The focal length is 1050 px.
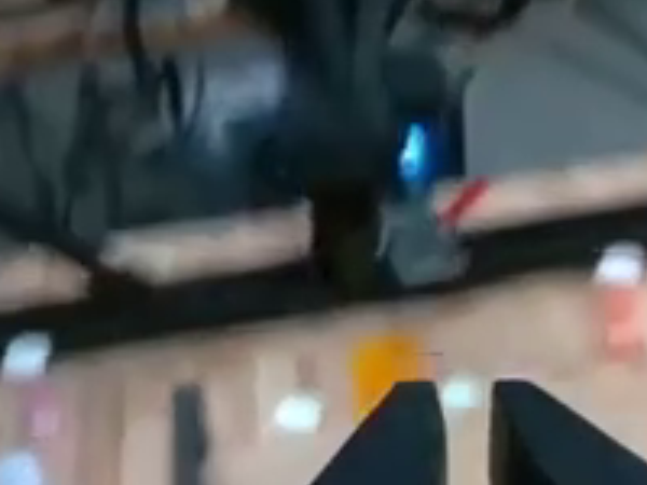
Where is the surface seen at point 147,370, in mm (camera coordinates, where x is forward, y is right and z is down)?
(756, -124, 91)

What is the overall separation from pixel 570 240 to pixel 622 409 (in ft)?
1.412

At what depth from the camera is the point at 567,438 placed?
0.291 feet

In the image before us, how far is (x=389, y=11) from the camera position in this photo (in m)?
0.440

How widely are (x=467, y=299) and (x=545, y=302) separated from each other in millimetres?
58

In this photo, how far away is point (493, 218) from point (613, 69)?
10.058ft

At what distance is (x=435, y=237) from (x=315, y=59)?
39.4 centimetres

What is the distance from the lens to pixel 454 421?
0.416m

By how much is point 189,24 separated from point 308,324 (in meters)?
0.986

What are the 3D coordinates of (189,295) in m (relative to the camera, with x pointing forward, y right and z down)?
(0.786, -0.098, 0.039)

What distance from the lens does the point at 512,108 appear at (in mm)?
3479

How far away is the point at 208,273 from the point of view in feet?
2.759

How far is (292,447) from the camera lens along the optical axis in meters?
0.416

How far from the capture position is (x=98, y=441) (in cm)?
68.6

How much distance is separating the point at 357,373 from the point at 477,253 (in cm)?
22.5

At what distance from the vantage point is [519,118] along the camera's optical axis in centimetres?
340.8

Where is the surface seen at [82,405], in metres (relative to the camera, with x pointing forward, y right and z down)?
(0.728, -0.163, 0.111)

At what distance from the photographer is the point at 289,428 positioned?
581mm
